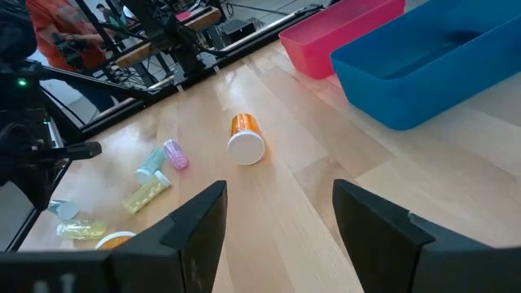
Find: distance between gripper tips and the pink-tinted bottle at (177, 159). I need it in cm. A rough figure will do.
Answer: 31
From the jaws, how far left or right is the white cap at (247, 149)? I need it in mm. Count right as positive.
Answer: -27
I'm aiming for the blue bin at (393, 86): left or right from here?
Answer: right
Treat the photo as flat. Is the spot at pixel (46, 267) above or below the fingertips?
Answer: Below
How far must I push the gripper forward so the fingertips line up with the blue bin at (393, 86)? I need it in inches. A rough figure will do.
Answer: 6
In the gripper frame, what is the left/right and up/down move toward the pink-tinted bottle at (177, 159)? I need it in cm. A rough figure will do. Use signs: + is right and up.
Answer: [-13, -10]
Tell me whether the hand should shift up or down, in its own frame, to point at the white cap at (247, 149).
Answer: down
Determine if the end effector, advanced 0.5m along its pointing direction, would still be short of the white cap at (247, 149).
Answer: No
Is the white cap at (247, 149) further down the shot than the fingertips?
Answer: No
